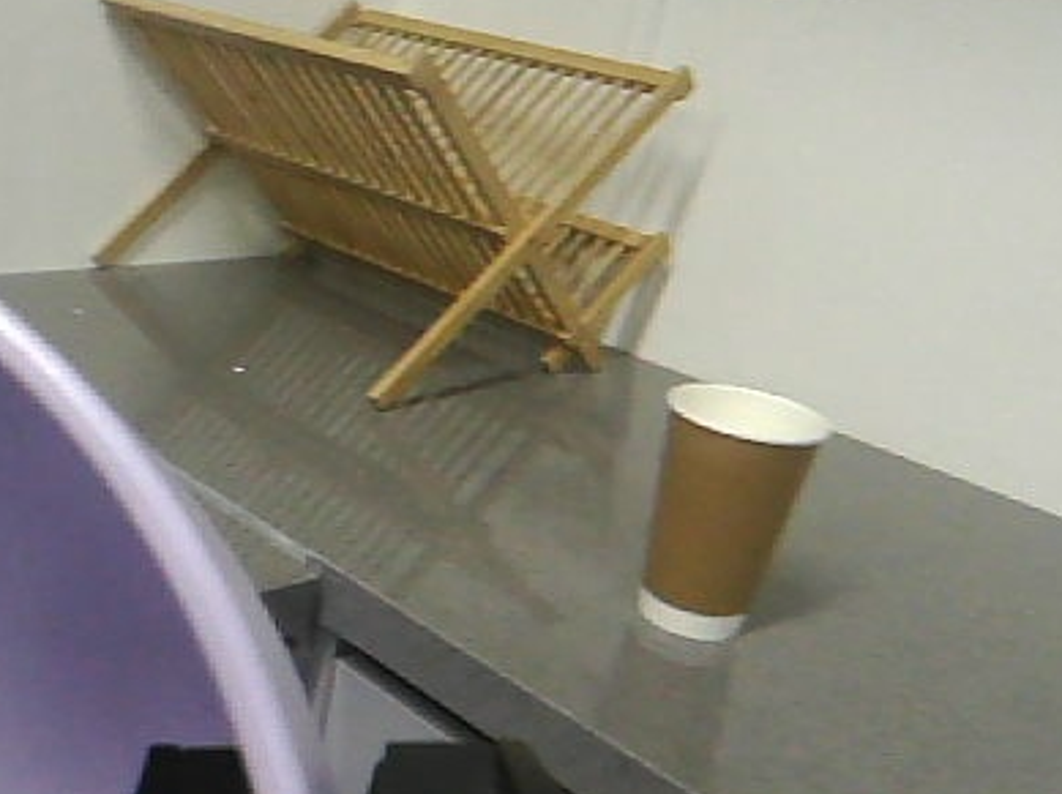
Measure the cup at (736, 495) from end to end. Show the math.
Actual size ≈ 14.6 cm
Opposite edges: (715, 639), (752, 391)
Size in pixels = sqrt((752 - 715)^2 + (639 - 391)^2) = 251 px
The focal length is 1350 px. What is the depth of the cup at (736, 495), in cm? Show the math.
Depth = focal length * actual size / size in pixels = 1350 * 14.6 / 251 = 78.5 cm
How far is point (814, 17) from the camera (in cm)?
116.6
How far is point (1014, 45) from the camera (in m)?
1.06
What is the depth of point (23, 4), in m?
1.21
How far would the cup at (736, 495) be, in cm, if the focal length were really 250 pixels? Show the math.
Depth = focal length * actual size / size in pixels = 250 * 14.6 / 251 = 14.5 cm
